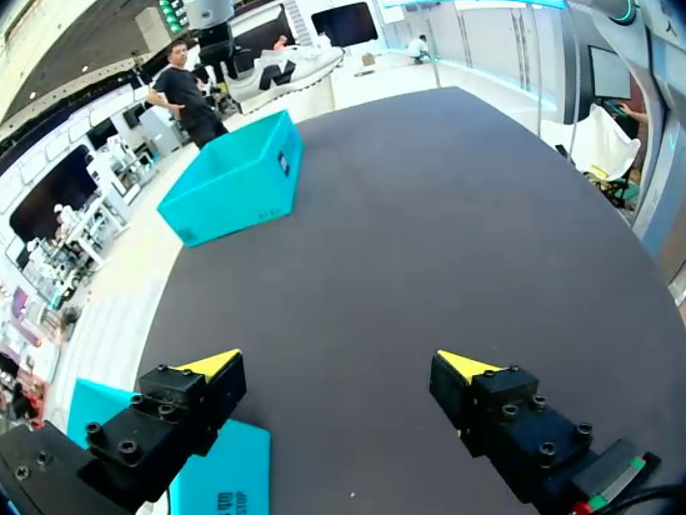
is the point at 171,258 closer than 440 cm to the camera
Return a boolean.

true

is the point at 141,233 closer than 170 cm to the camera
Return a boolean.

false

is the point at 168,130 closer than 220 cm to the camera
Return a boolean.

false

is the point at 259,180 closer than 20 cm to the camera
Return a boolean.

false

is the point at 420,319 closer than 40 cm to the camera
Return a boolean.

true

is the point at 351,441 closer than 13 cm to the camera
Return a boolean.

false

